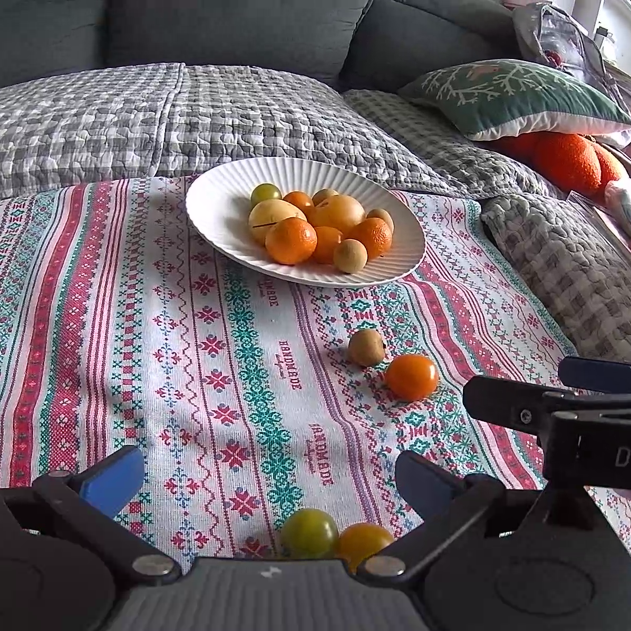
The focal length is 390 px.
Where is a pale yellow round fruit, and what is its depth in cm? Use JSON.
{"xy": [350, 255], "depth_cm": 27.8}
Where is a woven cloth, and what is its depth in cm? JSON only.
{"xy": [51, 329], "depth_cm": 24.2}
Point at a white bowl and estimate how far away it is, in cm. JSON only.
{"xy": [218, 196], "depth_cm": 33.3}
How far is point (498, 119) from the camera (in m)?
0.445
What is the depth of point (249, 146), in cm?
39.9
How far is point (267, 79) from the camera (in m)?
0.627
